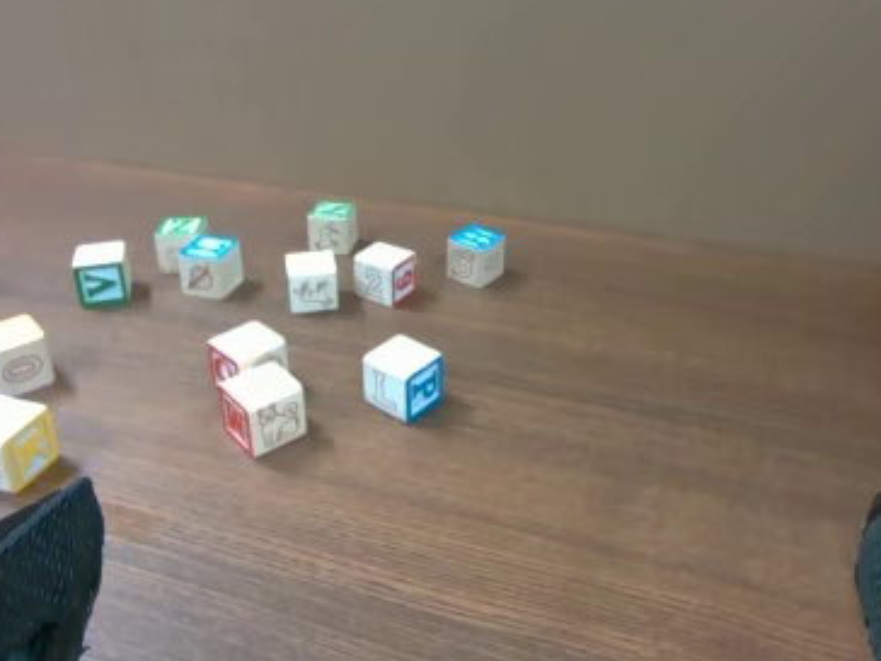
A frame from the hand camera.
> To look directly at the pale cube at column 1, row 437, should a person sharing the camera's viewpoint turn right or left?
left
> Suppose a robot must pull the pale cube at column 1, row 437, not push it, so it ends up further off-centre in the image. Which side of the pale cube at column 1, row 437 should the gripper hold, right or left?
left
